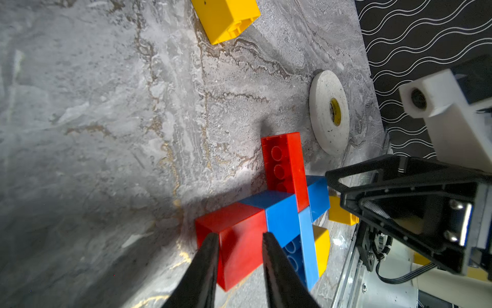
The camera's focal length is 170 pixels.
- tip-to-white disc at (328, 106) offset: 12.8 cm to the right / 2.2 cm up / 18.9 cm forward.
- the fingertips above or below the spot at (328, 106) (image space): Below.
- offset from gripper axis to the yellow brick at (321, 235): 7.8 cm to the right / 6.2 cm down.
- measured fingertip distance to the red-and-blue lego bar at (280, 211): 4.7 cm.
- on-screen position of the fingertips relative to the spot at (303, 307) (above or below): Above.
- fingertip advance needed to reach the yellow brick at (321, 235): 5.1 cm.
